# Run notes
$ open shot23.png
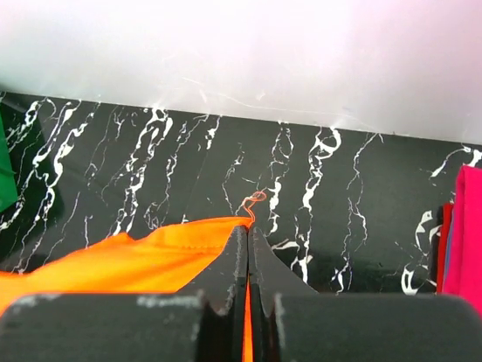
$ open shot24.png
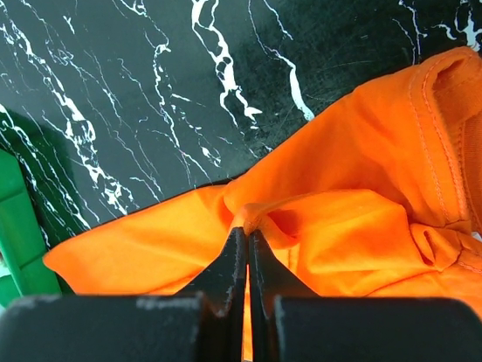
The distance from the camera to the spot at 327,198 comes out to 19.9 cm.
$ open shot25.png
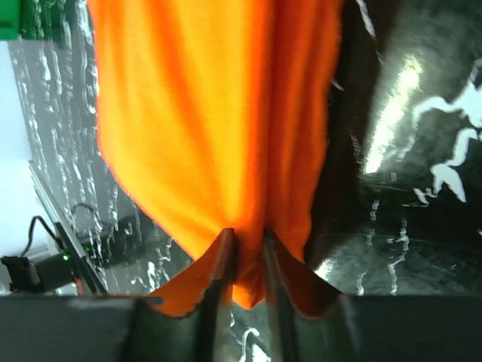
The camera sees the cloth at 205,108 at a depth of 16.3 cm.
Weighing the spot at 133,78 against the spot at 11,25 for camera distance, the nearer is the spot at 133,78.
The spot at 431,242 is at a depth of 11.5 cm.
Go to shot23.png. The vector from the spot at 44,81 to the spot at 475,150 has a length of 53.3 cm.
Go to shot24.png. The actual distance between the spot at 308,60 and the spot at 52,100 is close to 28.8 cm.
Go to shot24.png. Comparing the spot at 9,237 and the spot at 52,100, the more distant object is the spot at 9,237.
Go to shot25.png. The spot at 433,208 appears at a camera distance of 11.2 cm.
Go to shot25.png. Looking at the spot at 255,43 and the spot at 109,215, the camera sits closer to the spot at 255,43.
